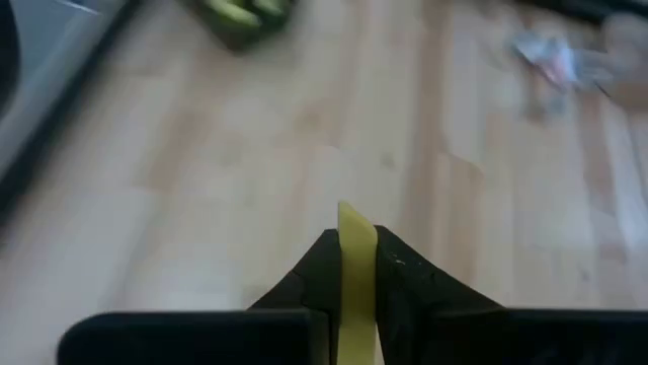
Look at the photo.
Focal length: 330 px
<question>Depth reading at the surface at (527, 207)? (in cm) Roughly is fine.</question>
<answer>35 centimeters</answer>
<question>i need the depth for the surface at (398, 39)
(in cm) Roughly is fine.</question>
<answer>41 centimeters</answer>
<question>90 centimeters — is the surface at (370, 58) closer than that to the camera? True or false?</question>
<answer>true</answer>
